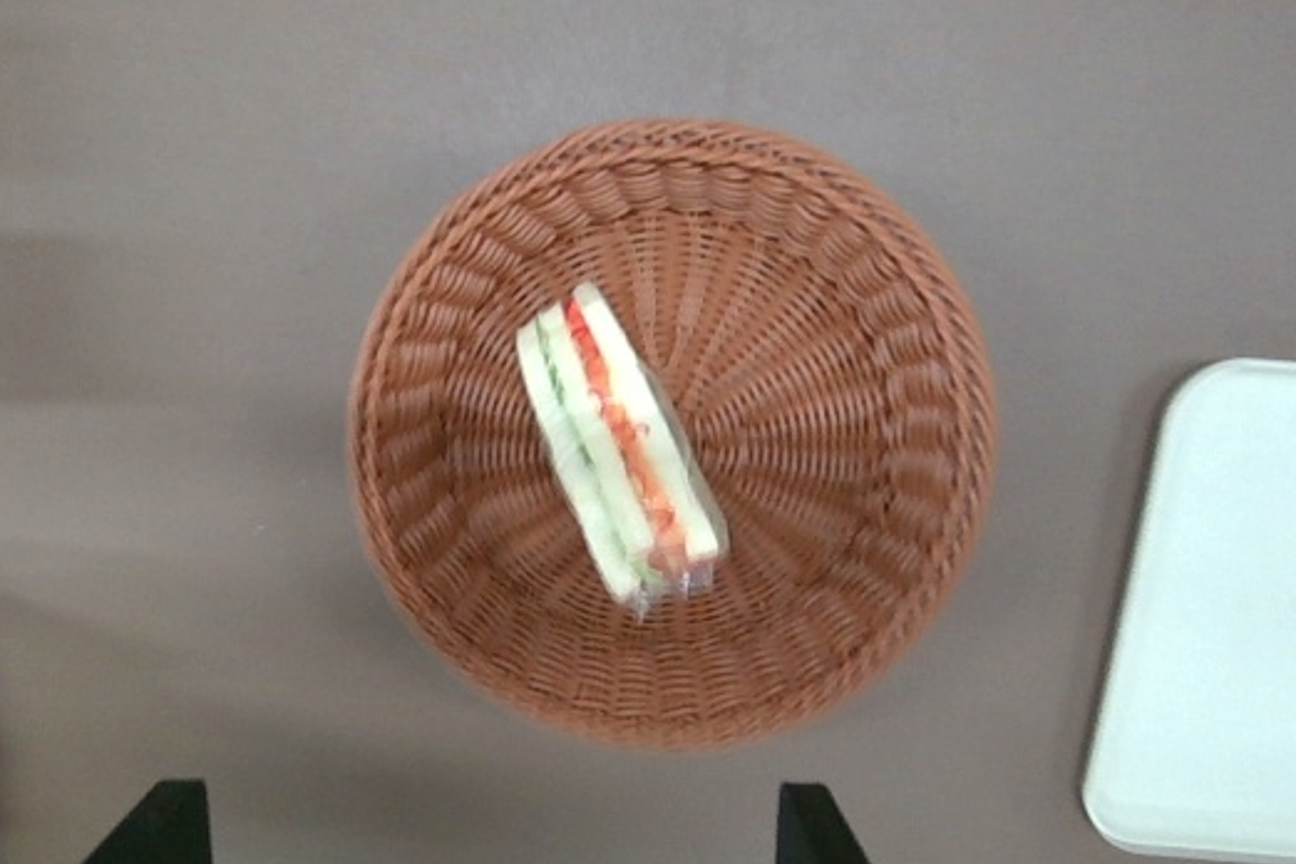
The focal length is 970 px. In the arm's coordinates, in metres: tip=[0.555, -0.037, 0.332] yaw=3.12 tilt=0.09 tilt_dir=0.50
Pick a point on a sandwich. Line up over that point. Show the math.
Sandwich: pixel (621, 450)
Where the gripper would land: (582, 496)
Gap right in the picture: about 0.017 m
Gap up in the picture: about 0.017 m
Picture right, in the arm's axes = (cos(yaw), sin(yaw)) = (cos(3.12), sin(3.12)) = (-1.000, 0.022)
Picture up, in the arm's axes = (-sin(yaw), cos(yaw)) = (-0.022, -1.000)
Move = gap right * picture right + gap up * picture up = 0.017 * (-1.000, 0.022) + 0.017 * (-0.022, -1.000) = (-0.017, -0.017) m
Goal = tip + move = (0.555, -0.037) + (-0.017, -0.017) = (0.538, -0.054) m
Length of the move = sqrt((-0.017)^2 + (-0.017)^2) = 0.024 m
Lined up to begin with (within 0.02 m)? 0.024 >= 0.02, so no
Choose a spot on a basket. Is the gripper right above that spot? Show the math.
Basket: pixel (862, 376)
Where the gripper would land: (582, 496)
Gap right in the picture: about 0.131 m
Gap up in the picture: about 0.039 m
Picture right, in the arm's axes = (cos(yaw), sin(yaw)) = (cos(3.12), sin(3.12)) = (-1.000, 0.022)
Picture up, in the arm's axes = (-sin(yaw), cos(yaw)) = (-0.022, -1.000)
Move = gap right * picture right + gap up * picture up = 0.131 * (-1.000, 0.022) + 0.039 * (-0.022, -1.000) = (-0.132, -0.036) m
Goal = tip + move = (0.555, -0.037) + (-0.132, -0.036) = (0.423, -0.073) m
Length of the move = sqrt((-0.132)^2 + (-0.036)^2) = 0.137 m
Lined up (within 0.02 m)? 0.137 >= 0.02, so no
